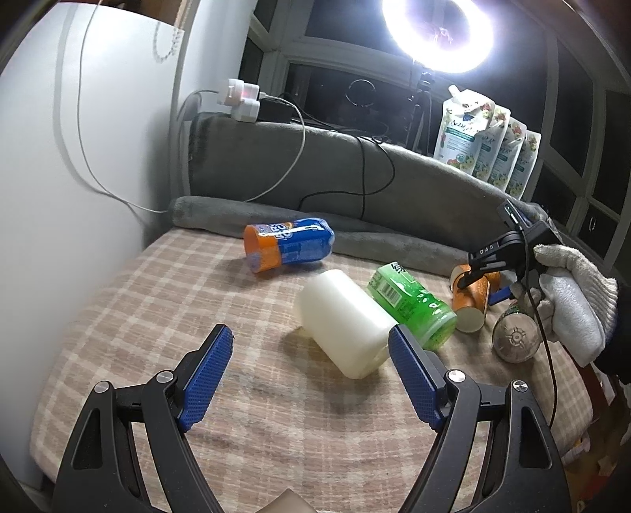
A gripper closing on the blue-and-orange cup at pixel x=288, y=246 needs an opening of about 62 mm.
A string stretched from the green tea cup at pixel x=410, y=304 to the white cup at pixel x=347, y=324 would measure 100 mm.
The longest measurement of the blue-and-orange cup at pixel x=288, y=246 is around 132 mm.
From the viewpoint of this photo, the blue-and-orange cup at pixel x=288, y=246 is 326 mm away.
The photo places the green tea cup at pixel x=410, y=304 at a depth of 263 mm.
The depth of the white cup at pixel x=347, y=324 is 208 mm.
